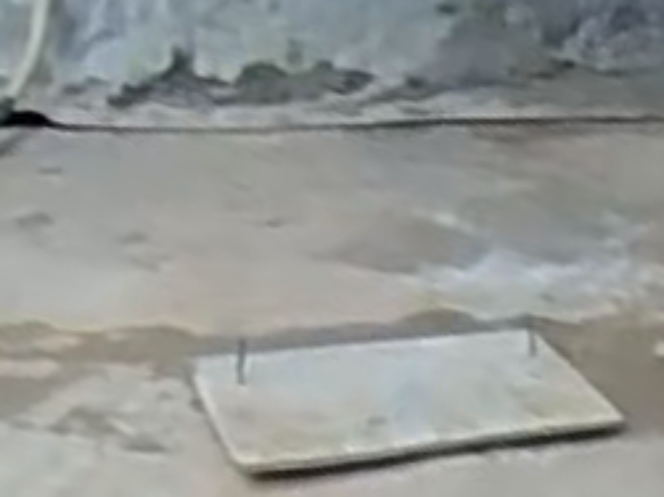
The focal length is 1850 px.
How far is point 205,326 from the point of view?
1.76 m

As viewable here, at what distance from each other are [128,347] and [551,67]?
1.19 metres

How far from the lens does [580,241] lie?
2.01 metres

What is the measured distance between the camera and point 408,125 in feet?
8.30

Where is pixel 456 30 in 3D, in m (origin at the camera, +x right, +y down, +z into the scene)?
(0.185, -0.326, 2.755)

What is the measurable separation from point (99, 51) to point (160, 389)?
4.003 feet

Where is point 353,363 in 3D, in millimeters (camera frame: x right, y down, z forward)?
(19, 99, 1612)

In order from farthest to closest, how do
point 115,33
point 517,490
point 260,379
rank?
1. point 115,33
2. point 260,379
3. point 517,490

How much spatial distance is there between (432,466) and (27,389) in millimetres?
389

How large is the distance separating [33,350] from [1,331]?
5.1 cm

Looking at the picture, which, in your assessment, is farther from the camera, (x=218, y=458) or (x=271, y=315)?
(x=271, y=315)

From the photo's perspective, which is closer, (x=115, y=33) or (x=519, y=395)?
(x=519, y=395)

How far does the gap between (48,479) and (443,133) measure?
1.15 metres

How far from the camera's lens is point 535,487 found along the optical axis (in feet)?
4.67

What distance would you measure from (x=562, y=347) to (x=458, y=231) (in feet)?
1.27

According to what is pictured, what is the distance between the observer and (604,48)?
2765 millimetres

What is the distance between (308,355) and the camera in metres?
1.65

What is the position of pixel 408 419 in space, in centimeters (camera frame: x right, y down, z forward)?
(6.2, 13.7, 150.3)

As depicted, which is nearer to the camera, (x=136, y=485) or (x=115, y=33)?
(x=136, y=485)

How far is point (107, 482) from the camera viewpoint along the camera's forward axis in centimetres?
144.7

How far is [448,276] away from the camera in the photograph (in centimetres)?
192.2

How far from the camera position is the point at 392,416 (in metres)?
1.50

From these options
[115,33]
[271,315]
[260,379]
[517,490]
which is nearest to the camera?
[517,490]
